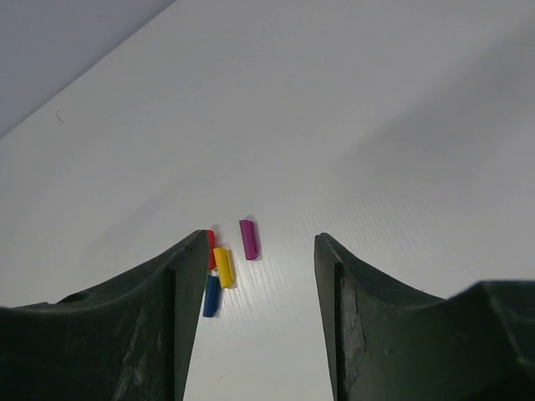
what is distance of the yellow cap to the camera
Answer in a sentence.
I'd estimate 336 millimetres.
Which way to the yellow cap from the tool tip, left or right? Tell me briefly.
Looks like left.
